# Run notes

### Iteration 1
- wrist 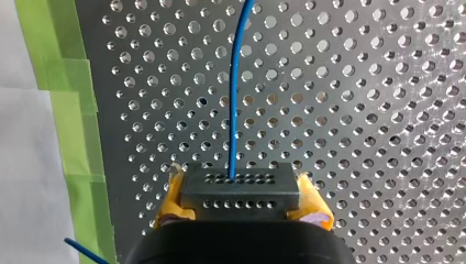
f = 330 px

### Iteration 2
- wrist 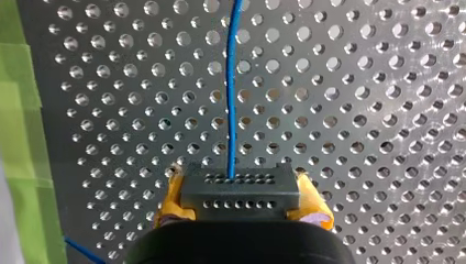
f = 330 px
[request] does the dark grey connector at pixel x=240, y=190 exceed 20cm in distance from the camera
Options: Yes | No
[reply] No
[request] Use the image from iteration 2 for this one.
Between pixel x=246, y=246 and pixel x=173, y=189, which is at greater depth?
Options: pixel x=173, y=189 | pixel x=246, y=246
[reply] pixel x=173, y=189
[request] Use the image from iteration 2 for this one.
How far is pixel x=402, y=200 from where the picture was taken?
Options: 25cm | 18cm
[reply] 25cm
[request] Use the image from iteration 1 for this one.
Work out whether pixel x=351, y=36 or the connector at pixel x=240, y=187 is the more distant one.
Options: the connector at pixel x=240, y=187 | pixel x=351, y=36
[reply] pixel x=351, y=36
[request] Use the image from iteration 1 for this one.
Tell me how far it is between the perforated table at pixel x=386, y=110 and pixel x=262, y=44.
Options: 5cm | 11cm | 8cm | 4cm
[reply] 11cm
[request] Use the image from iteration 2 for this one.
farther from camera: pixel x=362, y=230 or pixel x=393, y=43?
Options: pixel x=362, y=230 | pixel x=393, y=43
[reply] pixel x=362, y=230
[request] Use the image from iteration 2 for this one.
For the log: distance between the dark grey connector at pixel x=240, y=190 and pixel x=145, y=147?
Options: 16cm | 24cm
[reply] 16cm
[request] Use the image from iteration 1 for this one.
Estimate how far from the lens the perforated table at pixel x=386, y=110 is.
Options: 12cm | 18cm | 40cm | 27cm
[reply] 27cm
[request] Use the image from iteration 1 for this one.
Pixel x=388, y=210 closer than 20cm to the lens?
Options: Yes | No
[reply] No
